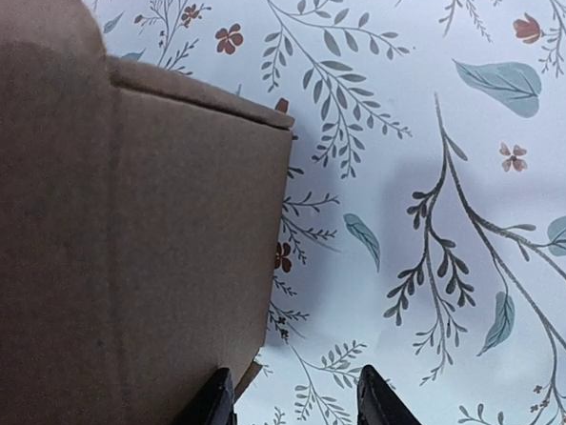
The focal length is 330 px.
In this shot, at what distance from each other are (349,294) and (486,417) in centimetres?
8.7

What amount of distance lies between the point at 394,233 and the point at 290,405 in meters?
0.106

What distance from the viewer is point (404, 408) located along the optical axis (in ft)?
0.214

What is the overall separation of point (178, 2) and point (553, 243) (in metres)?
0.214

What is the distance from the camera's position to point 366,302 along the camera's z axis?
0.125 meters

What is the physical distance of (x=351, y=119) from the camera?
119mm

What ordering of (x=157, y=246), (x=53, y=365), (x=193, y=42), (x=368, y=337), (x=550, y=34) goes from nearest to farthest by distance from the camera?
(x=53, y=365) → (x=157, y=246) → (x=550, y=34) → (x=368, y=337) → (x=193, y=42)

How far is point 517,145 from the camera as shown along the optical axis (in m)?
0.091

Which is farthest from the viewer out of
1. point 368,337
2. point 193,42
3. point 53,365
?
point 193,42

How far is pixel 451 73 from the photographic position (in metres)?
0.099

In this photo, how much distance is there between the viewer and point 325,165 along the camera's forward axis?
0.413 ft

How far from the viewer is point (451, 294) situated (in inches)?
4.26

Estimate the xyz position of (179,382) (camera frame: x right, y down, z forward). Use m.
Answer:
(-0.025, 0.041, 0.069)

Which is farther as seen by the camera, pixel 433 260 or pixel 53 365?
pixel 433 260

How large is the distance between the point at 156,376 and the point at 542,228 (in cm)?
12.5

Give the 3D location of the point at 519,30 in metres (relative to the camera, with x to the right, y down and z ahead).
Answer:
(0.085, -0.066, 0.083)

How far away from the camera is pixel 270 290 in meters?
0.140

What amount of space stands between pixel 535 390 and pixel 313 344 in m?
0.103

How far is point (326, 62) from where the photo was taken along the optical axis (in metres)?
0.120

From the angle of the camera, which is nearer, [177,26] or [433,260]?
[433,260]

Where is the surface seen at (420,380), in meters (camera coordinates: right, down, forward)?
(0.058, 0.071, 0.116)

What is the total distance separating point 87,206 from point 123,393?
1.41 inches

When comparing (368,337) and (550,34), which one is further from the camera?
(368,337)
